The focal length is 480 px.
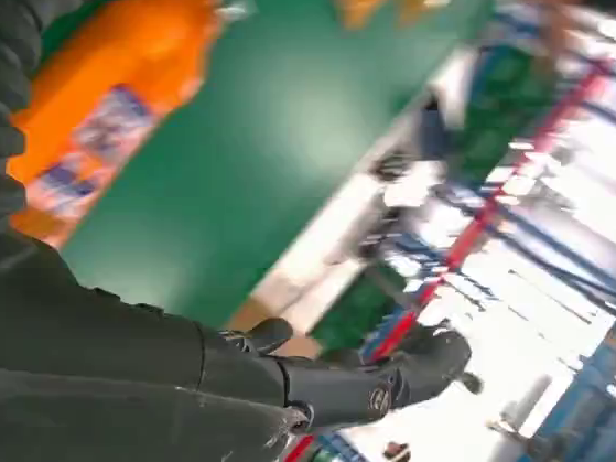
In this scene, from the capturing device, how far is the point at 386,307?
8.238 feet

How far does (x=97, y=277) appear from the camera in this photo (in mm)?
545

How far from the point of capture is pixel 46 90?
0.330 meters

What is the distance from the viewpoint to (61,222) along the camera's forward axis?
0.381m

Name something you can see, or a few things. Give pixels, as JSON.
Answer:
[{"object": "orange bottle", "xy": [108, 100]}]

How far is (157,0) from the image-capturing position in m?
0.361
